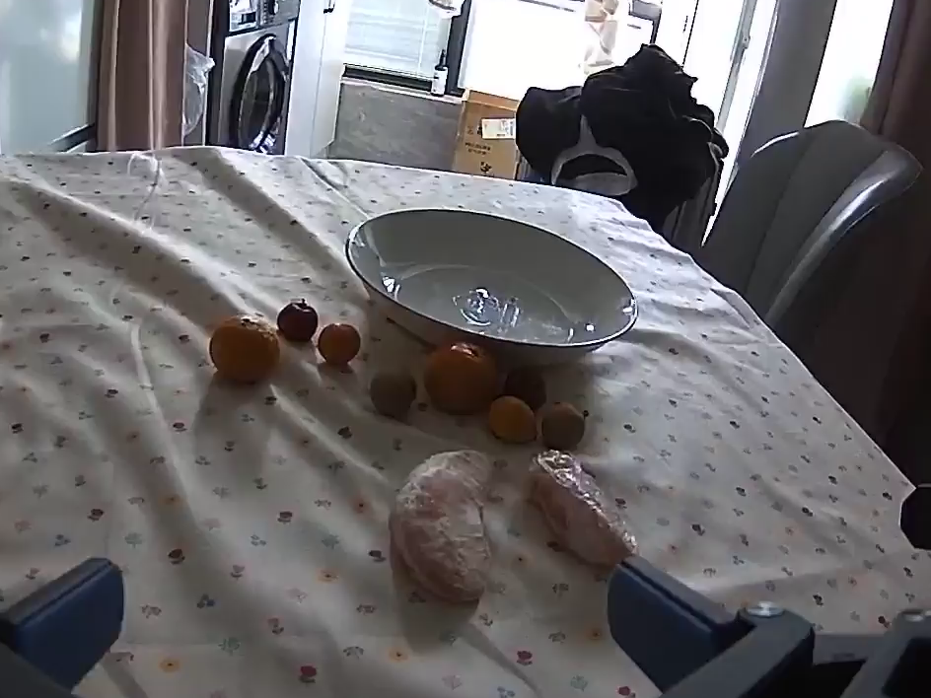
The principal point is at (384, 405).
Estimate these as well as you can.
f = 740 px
Prompt: Along the camera axes (x right, y up, z backward), how far is the small round orange tangerine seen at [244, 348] from the camera in each direction? Give signed values in mm.
Response: (-68, 23, -401)

